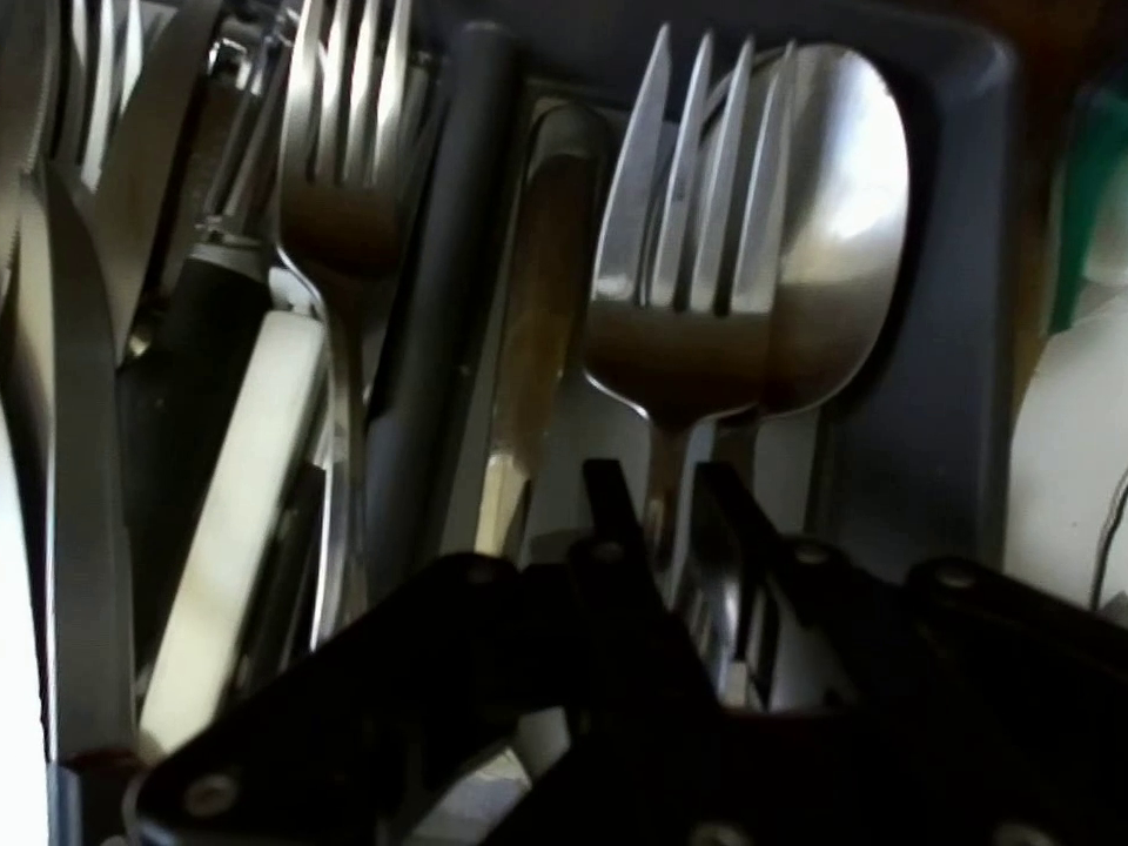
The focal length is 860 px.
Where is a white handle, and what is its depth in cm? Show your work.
Location: (236, 530)
Edge pixels: (197, 525), (267, 548)
Size in pixels = √((267 − 197)² + (548 − 525)²) = 74 px
True size ≈ 1.5 cm
Distance = focal length × true size / size in pixels = 860 × 1.5 / 74 = 17.4 cm
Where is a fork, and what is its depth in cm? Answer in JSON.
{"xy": [683, 354], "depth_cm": 18.3}
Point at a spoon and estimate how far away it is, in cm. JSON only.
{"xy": [847, 236], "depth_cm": 18.6}
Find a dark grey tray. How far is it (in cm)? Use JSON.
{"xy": [930, 388], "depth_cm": 17.9}
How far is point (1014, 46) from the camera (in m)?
0.176
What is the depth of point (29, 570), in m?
0.168
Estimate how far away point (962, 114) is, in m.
0.183
